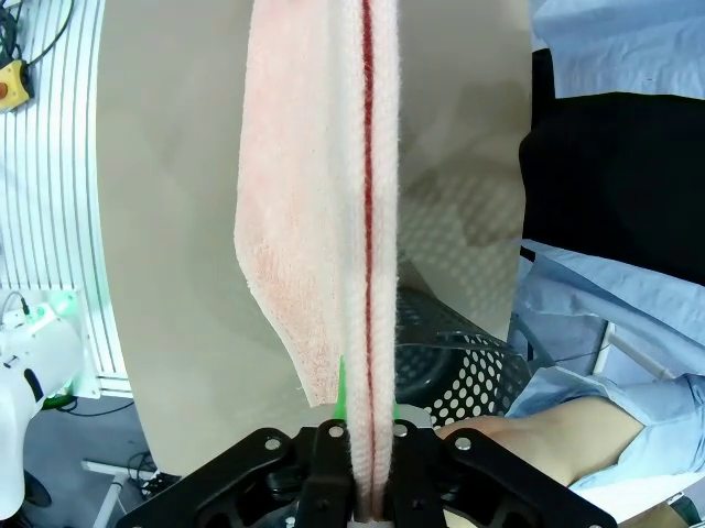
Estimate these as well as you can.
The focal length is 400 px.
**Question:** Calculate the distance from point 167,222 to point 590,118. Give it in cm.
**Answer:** 54.5

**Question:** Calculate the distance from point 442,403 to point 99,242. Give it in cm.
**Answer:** 64.1

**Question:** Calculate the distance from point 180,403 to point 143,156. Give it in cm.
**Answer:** 37.0

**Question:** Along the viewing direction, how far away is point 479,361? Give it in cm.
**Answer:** 53.5

